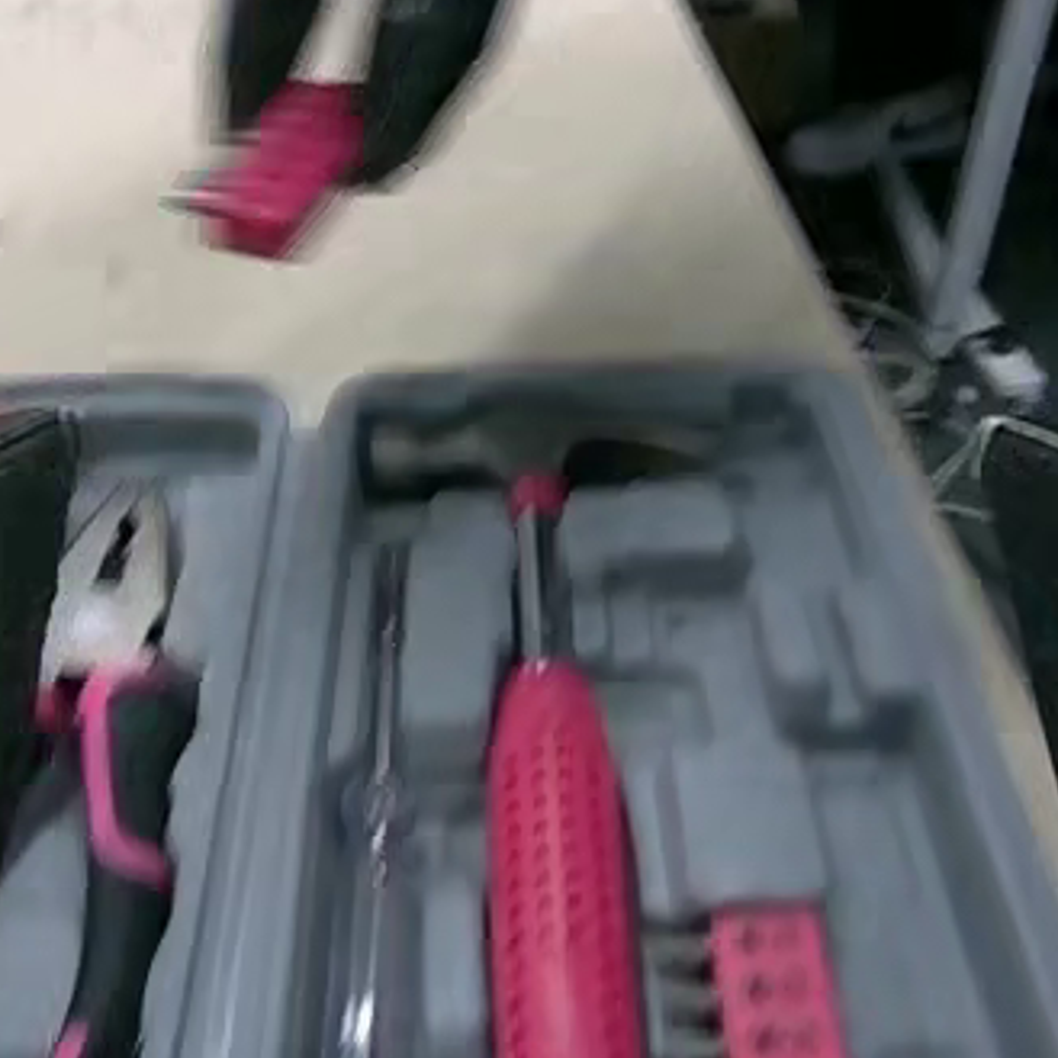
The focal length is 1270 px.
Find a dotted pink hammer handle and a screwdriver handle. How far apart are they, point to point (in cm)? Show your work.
Dotted pink hammer handle: at (564, 911), depth: about 18.7 cm
Screwdriver handle: at (133, 712), depth: about 21.9 cm
Offset across the image: about 7.7 cm
Depth offset = 21.9 - 18.7 = 3.2 cm
Distance = sqrt(offset across the image^2 + depth offset^2) = sqrt(7.7^2 + 3.2^2) = 8.3 cm
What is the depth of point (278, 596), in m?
0.239
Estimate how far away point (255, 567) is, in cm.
24.5
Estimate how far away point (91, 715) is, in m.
0.218
